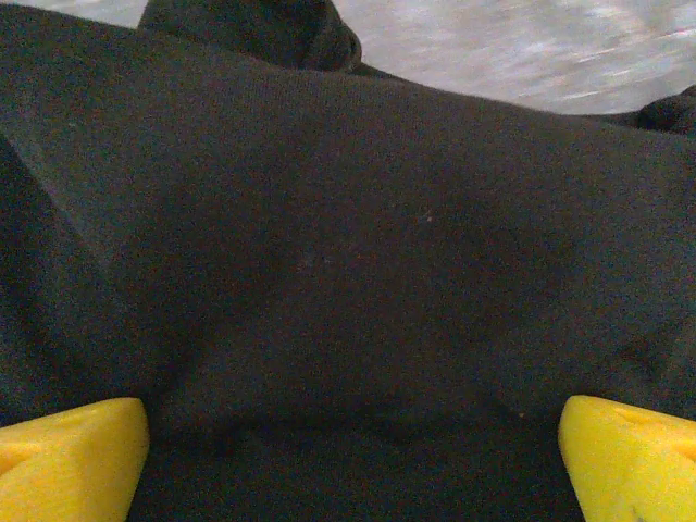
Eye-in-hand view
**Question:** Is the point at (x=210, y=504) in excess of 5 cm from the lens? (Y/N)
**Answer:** Y

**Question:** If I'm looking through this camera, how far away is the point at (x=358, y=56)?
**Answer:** About 11.5 cm

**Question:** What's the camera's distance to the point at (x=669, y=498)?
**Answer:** About 6.3 cm

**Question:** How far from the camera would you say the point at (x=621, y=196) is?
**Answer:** About 8.9 cm

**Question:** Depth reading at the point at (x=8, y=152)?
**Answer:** About 8.6 cm

